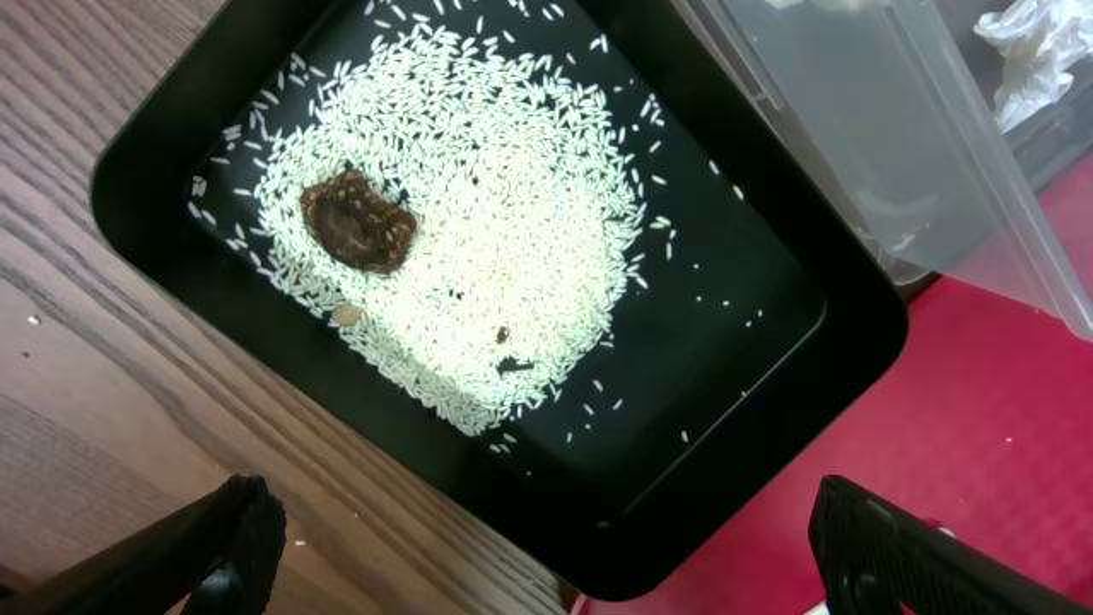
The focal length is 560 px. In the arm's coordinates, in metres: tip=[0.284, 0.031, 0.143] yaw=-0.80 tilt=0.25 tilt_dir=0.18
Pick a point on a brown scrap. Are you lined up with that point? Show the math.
Brown scrap: at (362, 229)
Going straight down, the gripper lands at: (497, 302)
Gap right in the picture ≈ -0.050 m
Gap up in the picture ≈ 0.035 m
Picture right, in the arm's axes = (cos(yaw), sin(yaw)) = (cos(-0.80), sin(-0.80)) = (0.697, -0.717)
Picture up, in the arm's axes = (-sin(yaw), cos(yaw)) = (0.717, 0.697)
Move = gap right × picture right + gap up × picture up = -0.050 × (0.697, -0.717) + 0.035 × (0.717, 0.697) = (-0.010, 0.060) m
New position = tip + move = (0.284, 0.031) + (-0.010, 0.060) = (0.274, 0.091) m
Distance to move = √((-0.010)² + 0.060²) = 0.061 m
Lined up (within 0.02 m)? 0.061 ≥ 0.02, so no
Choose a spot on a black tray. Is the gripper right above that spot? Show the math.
Black tray: at (632, 492)
Going straight down, the gripper lands at: (497, 302)
Gap right in the picture ≈ 0.068 m
Gap up in the picture ≈ -0.102 m
Picture right, in the arm's axes = (cos(yaw), sin(yaw)) = (cos(-0.80), sin(-0.80)) = (0.697, -0.717)
Picture up, in the arm's axes = (-sin(yaw), cos(yaw)) = (0.717, 0.697)
Move = gap right × picture right + gap up × picture up = 0.068 × (0.697, -0.717) + (-0.102) × (0.717, 0.697) = (-0.026, -0.120) m
New position = tip + move = (0.284, 0.031) + (-0.026, -0.120) = (0.258, -0.089) m
Distance to move = √((-0.026)² + (-0.120)²) = 0.123 m
Lined up (within 0.02 m)? 0.123 ≥ 0.02, so no
